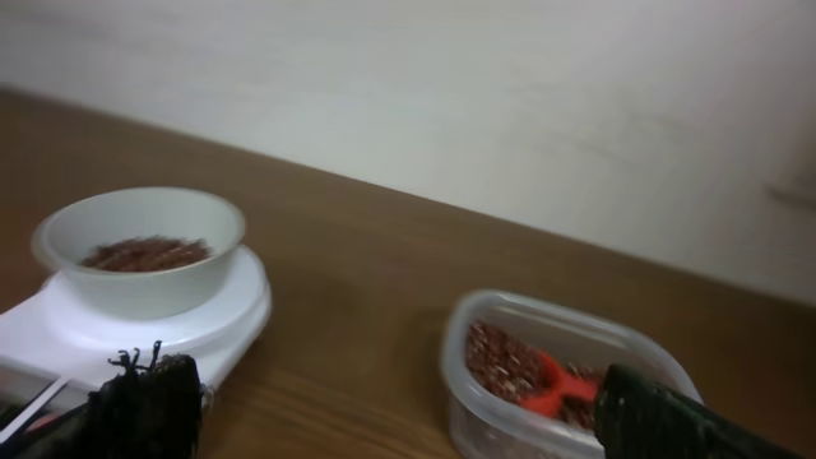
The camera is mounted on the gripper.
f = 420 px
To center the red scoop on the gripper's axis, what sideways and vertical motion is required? Slide 106 mm to the right and 134 mm down.
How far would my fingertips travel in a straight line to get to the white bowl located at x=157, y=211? Something like 316 mm.
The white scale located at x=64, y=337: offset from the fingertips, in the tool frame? In gripper coordinates, the offset from the fingertips to the white scale located at x=64, y=337 is 218 mm to the left, 101 mm down and 136 mm forward.
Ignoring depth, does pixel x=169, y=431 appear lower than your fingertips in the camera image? Yes.
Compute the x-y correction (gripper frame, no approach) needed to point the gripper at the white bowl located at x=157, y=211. The in-plane displacement from the gripper axis to the white bowl located at x=157, y=211 amounts to 203 mm to the left and 55 mm down.
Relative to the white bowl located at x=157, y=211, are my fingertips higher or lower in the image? In the image, the fingertips appear lower than the white bowl located at x=157, y=211.
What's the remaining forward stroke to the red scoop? It's 131 mm.
